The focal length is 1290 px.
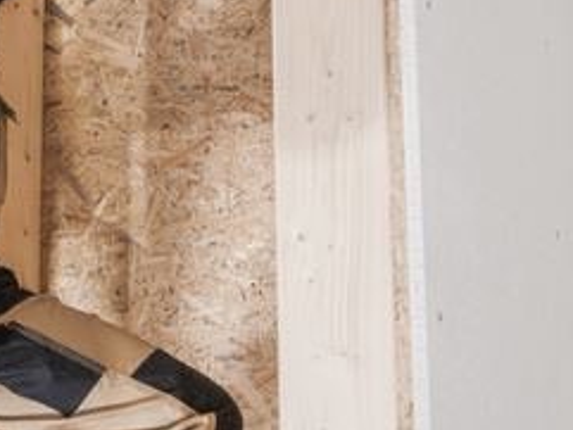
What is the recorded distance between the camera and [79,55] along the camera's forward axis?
118 inches

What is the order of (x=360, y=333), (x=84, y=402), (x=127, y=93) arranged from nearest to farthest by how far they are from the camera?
(x=360, y=333), (x=84, y=402), (x=127, y=93)

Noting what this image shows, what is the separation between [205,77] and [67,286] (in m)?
0.57

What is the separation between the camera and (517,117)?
1.86 meters

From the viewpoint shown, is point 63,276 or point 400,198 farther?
point 63,276

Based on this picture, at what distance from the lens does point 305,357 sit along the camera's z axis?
1.51 metres

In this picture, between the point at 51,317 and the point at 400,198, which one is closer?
the point at 400,198

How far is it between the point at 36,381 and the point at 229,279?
0.94m

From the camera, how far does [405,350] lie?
1.46 metres

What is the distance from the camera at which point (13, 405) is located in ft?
6.17

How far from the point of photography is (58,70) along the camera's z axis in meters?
3.01

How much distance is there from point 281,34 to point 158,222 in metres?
1.33

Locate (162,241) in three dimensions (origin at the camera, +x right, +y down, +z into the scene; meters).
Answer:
(-0.27, 0.06, 2.84)

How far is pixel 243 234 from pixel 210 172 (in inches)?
6.3

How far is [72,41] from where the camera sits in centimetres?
300

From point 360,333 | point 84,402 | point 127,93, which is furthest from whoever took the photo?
point 127,93

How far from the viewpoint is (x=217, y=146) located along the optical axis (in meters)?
2.80

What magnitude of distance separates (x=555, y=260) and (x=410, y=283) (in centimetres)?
56

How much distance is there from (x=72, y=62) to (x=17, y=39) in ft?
0.45

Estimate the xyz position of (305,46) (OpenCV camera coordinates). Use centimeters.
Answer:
(2, -21, 156)

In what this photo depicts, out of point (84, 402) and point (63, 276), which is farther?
point (63, 276)

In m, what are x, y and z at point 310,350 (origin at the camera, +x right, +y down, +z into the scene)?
(0.03, 0.16, 1.51)

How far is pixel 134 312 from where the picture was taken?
2.85m
